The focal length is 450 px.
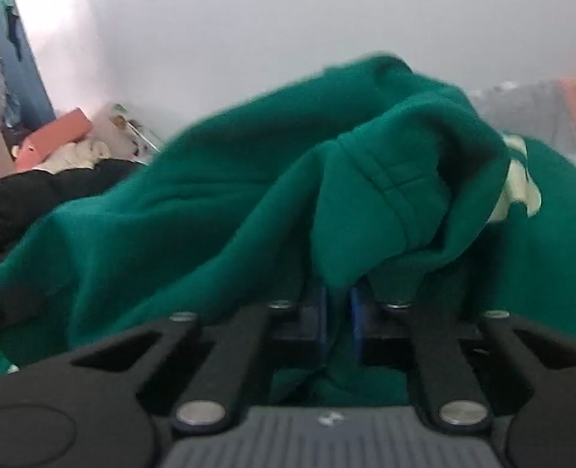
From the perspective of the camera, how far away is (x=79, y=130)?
6.073 ft

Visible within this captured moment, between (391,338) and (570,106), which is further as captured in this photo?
(570,106)

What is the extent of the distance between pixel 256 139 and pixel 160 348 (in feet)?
0.48

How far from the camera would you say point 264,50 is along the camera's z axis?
159.3 centimetres

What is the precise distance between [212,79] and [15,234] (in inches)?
49.59

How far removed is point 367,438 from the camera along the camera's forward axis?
0.06m

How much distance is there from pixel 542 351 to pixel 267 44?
5.491 ft

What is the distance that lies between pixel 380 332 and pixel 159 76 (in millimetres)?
1917

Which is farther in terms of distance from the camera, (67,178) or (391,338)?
(67,178)

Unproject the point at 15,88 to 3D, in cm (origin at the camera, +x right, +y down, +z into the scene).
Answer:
(-121.7, -58.7, 163.8)

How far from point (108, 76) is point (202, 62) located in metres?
0.52

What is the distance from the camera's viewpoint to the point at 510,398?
6.7 cm

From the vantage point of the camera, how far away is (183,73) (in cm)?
174.9

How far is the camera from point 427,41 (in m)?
1.38

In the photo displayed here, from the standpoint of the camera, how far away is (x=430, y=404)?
0.06 meters

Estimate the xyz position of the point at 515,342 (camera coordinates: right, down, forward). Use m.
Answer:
(0.042, 0.021, 0.075)

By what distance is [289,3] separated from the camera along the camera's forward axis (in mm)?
1469

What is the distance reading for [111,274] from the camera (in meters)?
0.19

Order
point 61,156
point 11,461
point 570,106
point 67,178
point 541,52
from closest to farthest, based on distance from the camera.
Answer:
point 11,461 → point 570,106 → point 67,178 → point 541,52 → point 61,156

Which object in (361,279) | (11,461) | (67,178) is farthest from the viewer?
(67,178)

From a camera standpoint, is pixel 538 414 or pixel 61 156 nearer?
pixel 538 414

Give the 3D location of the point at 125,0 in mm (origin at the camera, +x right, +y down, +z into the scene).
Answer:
(-726, -971, 1658)

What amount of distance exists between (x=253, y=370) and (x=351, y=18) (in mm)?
1571
